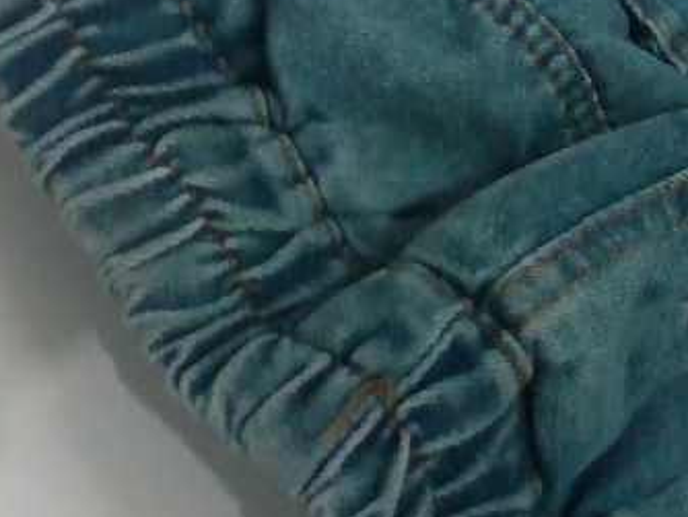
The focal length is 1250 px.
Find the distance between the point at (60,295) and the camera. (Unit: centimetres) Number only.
26.5
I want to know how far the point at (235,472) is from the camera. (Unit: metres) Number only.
0.267
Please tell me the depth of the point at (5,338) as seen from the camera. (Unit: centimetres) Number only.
25.9
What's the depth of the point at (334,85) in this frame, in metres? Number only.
0.277
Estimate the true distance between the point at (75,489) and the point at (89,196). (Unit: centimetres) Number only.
5.8
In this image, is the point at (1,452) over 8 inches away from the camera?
Yep
